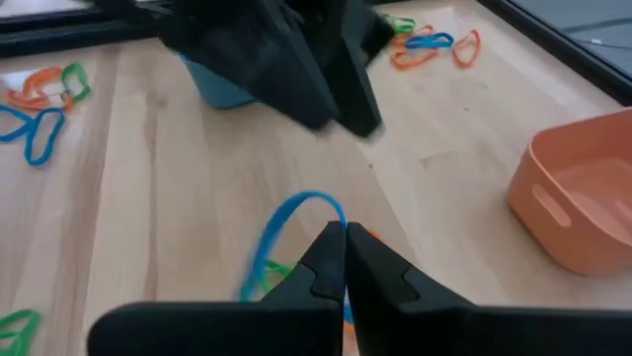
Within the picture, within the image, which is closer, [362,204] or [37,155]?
[362,204]

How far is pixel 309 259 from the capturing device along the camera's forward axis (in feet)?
0.248

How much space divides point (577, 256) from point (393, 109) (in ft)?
0.668

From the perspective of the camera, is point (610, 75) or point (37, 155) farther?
point (610, 75)

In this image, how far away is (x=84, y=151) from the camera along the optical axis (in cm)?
30.3

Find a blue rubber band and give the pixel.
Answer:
(286, 232)

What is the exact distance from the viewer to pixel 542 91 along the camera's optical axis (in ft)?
1.188

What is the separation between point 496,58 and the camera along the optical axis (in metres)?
0.403

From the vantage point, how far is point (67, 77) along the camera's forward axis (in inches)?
14.72

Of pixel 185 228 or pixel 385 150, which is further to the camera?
pixel 385 150

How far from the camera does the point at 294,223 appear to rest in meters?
0.255

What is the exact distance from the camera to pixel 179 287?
0.224 meters

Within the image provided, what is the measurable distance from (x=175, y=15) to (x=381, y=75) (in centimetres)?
29.3

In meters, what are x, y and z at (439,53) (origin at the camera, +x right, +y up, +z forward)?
(0.158, 0.161, 0.410)

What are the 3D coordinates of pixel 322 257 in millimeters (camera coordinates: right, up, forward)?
(1, -19, 77)

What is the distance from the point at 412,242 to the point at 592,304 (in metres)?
0.125

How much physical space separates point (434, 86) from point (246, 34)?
0.295 metres

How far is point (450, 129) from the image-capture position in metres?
0.323
